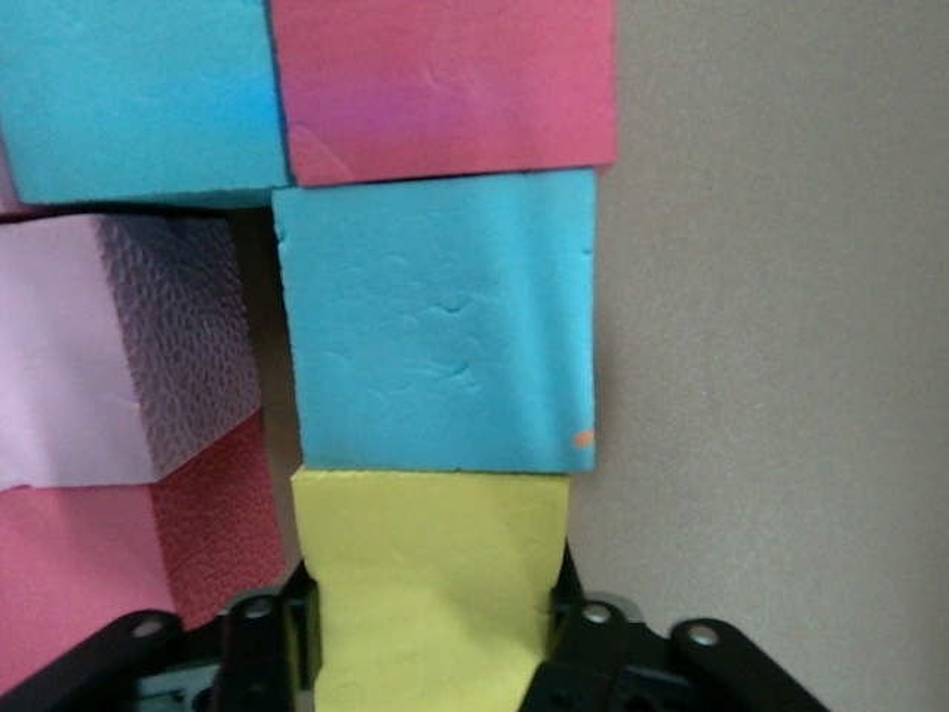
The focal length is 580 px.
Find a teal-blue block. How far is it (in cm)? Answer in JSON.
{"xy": [436, 318], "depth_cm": 11.2}
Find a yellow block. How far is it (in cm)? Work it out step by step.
Location: (430, 577)
Edge pixels: (319, 589), (548, 597)
Size in the image = sqrt((548 - 319)**2 + (597 - 589)**2) = 229 px
Physical size ~ 5.0 cm
Distance from the camera = focal length * physical size / size in the image = 580 * 5.0 / 229 = 12.7 cm
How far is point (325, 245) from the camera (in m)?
0.11
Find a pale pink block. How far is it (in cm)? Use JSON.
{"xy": [110, 347], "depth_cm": 12.0}
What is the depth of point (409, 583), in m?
0.12
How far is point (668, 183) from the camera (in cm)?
15.2
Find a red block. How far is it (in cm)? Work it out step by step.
Location: (445, 82)
Edge pixels: (282, 93), (616, 93)
Size in the image = 616 - 282 = 334 px
Physical size ~ 6.0 cm
Distance from the camera = focal length * physical size / size in the image = 580 * 6.0 / 334 = 10.4 cm
